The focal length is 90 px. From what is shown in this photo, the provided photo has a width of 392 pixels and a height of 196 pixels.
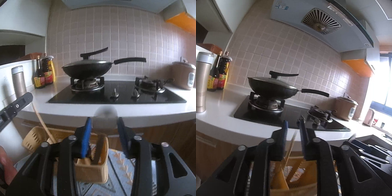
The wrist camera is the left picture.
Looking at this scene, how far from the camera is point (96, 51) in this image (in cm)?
50.7

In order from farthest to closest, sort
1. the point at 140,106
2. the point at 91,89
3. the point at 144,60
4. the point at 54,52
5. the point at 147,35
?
1. the point at 54,52
2. the point at 147,35
3. the point at 91,89
4. the point at 144,60
5. the point at 140,106

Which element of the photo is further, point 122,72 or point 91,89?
point 122,72

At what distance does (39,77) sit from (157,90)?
838mm

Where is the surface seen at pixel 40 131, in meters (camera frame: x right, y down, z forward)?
(-0.147, 0.084, 0.189)

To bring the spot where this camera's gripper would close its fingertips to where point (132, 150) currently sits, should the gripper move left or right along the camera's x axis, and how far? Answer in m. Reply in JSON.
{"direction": "right", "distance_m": 0.018}

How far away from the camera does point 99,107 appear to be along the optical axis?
1.139 ft

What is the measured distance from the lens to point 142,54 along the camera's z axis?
0.71m

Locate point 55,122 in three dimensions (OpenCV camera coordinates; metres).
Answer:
(-0.164, 0.093, 0.323)

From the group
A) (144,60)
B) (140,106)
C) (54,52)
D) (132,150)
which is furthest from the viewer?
(54,52)

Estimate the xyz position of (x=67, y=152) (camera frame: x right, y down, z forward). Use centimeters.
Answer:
(-2.4, 4.1, 6.0)

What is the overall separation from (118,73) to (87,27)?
0.53 metres

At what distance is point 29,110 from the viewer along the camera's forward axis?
327mm

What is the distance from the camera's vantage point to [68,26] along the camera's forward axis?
2.179 feet

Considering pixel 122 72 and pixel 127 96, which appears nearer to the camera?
pixel 127 96

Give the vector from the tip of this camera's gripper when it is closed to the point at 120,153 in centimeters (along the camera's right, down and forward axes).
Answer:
(6.0, 14.8, 13.1)

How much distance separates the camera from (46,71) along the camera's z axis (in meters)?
0.69

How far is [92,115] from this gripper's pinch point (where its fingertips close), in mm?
179

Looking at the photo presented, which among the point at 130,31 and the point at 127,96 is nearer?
the point at 127,96

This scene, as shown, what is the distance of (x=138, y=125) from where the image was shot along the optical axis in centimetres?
29.6

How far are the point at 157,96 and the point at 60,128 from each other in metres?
0.48

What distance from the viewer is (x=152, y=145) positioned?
6.6 cm

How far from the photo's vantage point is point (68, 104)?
14.92 inches

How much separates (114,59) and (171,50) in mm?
638

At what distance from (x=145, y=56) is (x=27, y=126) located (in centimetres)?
103.8

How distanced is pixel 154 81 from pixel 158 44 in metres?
0.49

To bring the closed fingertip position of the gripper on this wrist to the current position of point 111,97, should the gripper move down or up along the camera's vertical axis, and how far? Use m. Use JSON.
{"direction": "up", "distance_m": 0.037}
